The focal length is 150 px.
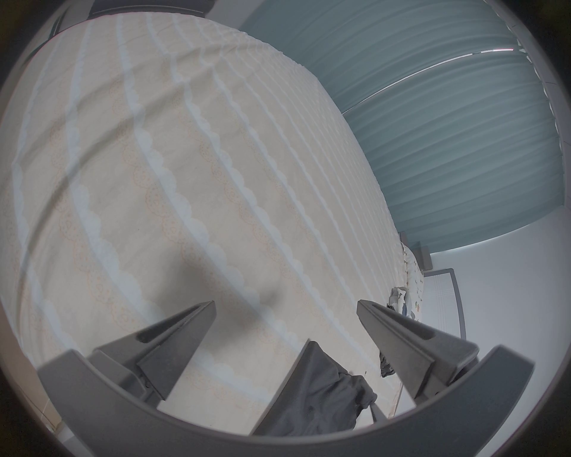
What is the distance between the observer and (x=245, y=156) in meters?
0.195

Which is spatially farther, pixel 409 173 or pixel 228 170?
pixel 409 173

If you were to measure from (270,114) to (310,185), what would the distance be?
0.164 meters

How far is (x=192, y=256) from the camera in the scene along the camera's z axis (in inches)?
4.89

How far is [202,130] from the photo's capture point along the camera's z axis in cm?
15.6

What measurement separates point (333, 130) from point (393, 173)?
102.8 centimetres

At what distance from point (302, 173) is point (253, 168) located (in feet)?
0.382

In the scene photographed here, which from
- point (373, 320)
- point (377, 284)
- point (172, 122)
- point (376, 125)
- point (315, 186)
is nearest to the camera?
point (373, 320)

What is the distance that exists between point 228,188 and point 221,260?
0.081m

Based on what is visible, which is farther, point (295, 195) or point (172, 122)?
point (295, 195)

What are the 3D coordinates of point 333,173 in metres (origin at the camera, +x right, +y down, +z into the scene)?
(0.133, -0.152, 0.397)

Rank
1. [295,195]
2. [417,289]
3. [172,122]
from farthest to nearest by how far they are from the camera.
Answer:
[417,289]
[295,195]
[172,122]

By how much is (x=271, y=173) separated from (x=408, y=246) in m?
1.865

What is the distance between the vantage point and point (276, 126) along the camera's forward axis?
0.265 metres

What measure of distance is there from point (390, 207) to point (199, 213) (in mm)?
1686

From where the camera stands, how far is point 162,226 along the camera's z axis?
4.36 inches

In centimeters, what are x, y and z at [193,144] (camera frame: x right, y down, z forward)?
(-10.3, -9.5, 14.5)

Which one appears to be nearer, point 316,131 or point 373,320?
point 373,320

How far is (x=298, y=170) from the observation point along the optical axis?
0.275 meters

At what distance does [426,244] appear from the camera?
4.408 ft

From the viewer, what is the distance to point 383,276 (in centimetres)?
51.9

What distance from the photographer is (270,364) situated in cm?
14.3

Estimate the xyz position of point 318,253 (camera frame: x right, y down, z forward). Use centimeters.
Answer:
(5.7, 4.3, 25.5)
